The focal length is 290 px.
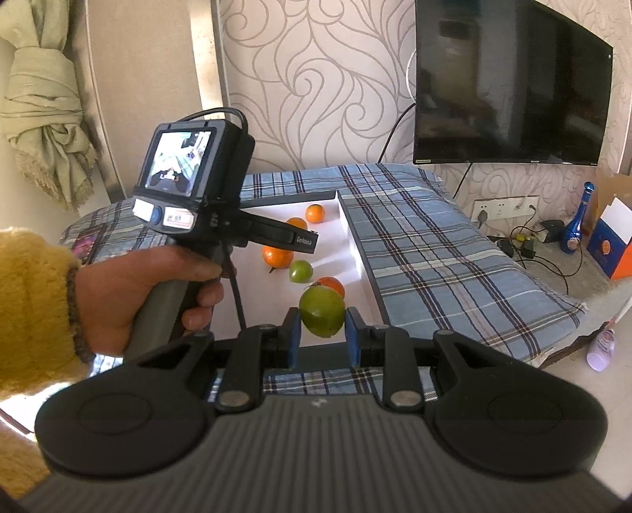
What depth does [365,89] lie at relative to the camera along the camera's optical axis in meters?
0.67

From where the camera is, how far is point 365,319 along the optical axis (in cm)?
30.2

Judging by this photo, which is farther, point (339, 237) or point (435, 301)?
point (339, 237)

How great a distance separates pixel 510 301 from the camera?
29.6 centimetres

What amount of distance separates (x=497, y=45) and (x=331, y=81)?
1.525 ft

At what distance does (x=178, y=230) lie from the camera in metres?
0.17

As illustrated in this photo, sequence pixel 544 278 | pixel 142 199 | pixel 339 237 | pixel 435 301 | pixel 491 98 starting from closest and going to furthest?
pixel 142 199 → pixel 435 301 → pixel 339 237 → pixel 491 98 → pixel 544 278

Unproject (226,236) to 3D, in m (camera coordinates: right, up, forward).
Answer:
(-0.061, 0.004, 0.186)

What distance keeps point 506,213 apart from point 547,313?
820mm

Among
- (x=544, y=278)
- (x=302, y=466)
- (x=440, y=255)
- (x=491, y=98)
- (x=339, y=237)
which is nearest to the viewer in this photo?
(x=302, y=466)

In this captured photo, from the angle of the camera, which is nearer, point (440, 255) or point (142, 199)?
point (142, 199)

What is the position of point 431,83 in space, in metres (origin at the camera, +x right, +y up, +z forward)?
(0.265, 0.379, 0.591)

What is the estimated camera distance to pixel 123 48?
462mm

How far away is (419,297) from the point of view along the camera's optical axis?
0.32 m

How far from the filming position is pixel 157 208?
0.17m

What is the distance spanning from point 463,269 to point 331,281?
0.595ft

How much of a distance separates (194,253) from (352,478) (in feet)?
0.59

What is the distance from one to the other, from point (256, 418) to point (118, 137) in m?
0.80

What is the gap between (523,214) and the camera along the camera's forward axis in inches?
37.77

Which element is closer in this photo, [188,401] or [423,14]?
[188,401]

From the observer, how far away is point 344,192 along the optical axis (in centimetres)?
56.1

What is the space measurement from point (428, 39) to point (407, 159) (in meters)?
0.35

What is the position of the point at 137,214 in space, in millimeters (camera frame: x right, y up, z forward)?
(-137, 21, 187)
